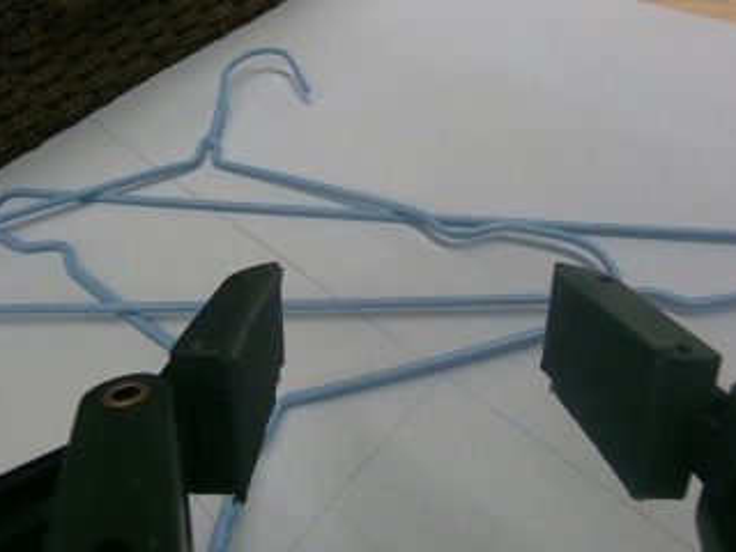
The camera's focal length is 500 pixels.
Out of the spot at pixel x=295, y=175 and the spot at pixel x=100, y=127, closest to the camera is the spot at pixel x=295, y=175.
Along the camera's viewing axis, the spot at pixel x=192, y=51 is 14 inches out.
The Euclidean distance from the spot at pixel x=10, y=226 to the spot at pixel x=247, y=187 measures 5 inches.
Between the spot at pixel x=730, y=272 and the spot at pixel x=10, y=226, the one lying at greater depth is the spot at pixel x=10, y=226.
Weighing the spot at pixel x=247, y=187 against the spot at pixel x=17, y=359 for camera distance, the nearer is the spot at pixel x=17, y=359.
